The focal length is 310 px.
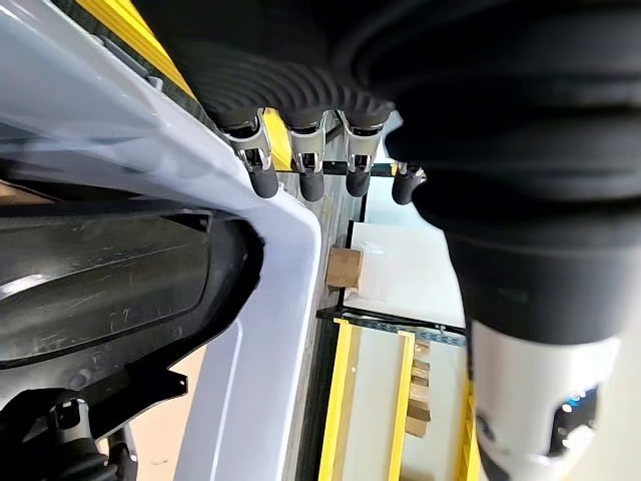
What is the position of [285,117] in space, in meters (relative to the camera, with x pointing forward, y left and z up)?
(0.102, 0.013, 0.046)

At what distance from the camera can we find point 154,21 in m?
0.060

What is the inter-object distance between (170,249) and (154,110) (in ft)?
0.425

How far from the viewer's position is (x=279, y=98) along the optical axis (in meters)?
0.084

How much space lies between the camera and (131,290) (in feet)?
0.748

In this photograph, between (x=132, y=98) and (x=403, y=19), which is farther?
(x=132, y=98)

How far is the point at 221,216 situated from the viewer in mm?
283

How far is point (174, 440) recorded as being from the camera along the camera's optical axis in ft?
1.011

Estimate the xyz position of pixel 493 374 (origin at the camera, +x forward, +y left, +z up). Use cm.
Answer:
(6.4, -3.4, -2.3)

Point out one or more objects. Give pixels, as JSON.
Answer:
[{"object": "box wall", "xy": [271, 332]}]

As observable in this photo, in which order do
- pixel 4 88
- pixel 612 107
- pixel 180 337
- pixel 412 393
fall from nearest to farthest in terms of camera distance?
pixel 612 107
pixel 4 88
pixel 180 337
pixel 412 393

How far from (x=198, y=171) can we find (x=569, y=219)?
19.5cm

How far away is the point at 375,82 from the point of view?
61 mm

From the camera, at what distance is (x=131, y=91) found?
13.4 cm

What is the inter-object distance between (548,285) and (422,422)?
4.617ft

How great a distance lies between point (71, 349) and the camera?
19.7 cm

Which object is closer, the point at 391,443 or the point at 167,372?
the point at 167,372

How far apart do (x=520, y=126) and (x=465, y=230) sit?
0.71 inches
